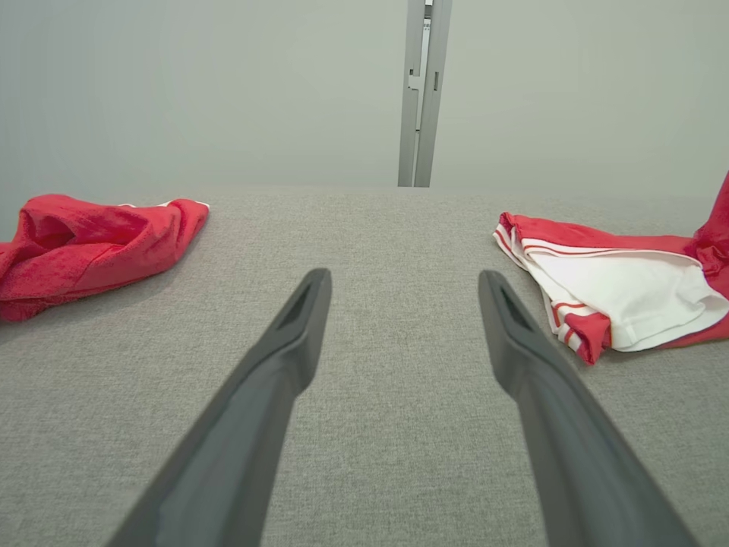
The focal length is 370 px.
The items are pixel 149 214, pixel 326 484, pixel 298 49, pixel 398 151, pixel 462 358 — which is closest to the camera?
pixel 326 484

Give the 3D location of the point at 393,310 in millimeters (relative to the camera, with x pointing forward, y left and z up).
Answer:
(298, -24, -29)

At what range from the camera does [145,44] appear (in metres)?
0.689

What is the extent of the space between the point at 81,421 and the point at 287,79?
2.266 feet

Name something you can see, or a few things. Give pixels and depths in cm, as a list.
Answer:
- garment (667, 281): 29.3 cm

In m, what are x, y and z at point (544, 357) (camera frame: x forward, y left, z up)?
(0.074, -0.037, -0.017)

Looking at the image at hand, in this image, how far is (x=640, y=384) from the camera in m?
0.244

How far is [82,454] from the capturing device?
213 mm

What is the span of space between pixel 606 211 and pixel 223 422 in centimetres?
55.3

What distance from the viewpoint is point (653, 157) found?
0.837 meters

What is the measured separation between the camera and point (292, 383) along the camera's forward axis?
3.20 inches

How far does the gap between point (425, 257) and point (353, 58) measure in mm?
547

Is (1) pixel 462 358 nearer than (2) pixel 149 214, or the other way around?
(1) pixel 462 358

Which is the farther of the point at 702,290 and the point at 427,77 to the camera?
the point at 427,77

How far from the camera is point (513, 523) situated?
0.191 m

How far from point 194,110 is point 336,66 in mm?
302

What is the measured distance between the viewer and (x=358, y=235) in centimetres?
39.2

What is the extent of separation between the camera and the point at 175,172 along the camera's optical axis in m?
0.828
